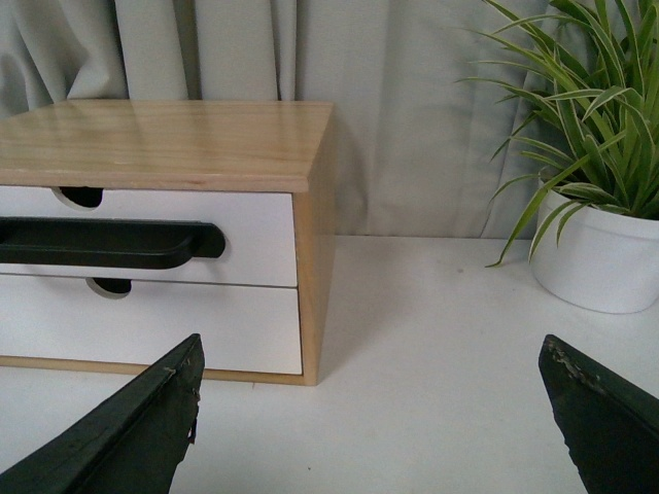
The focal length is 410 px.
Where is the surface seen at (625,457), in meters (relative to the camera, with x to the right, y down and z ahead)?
(0.054, 0.038, 0.074)

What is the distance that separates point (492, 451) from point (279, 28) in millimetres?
482

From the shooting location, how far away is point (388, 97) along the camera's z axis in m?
0.519

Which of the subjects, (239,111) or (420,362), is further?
(239,111)

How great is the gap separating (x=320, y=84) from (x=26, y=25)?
1.108 feet

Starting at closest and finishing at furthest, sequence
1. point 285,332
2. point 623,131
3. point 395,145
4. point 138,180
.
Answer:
point 138,180 → point 285,332 → point 623,131 → point 395,145

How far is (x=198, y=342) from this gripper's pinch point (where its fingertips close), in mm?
40

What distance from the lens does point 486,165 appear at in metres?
0.559

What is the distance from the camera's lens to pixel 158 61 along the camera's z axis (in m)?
0.492

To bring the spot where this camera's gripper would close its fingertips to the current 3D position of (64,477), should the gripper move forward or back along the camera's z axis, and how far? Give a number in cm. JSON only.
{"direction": "back", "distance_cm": 4.0}

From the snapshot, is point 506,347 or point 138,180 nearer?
point 138,180

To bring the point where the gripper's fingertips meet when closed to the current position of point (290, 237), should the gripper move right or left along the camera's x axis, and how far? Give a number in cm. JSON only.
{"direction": "left", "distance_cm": 3.6}

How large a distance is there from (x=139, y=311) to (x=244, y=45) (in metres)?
0.329

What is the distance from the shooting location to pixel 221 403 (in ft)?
1.209

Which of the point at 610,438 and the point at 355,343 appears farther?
the point at 355,343

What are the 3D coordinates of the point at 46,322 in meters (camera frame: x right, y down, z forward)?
(-0.257, 0.064, 0.369)

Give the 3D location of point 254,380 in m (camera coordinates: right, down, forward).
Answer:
(-0.071, 0.122, 0.387)

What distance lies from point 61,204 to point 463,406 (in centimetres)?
37.2

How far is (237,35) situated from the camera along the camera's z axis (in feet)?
1.565

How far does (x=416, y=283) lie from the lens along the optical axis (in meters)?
0.533

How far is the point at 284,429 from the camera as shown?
347 mm

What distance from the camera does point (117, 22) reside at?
1.591ft

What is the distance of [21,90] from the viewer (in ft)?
1.669

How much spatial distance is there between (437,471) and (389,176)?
15.03 inches

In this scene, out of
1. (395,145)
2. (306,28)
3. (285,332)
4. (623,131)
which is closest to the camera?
(285,332)

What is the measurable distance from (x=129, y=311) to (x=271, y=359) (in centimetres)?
13.0

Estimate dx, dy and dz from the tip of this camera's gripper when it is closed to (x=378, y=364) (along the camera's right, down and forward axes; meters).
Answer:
(0.041, 0.091, 0.311)
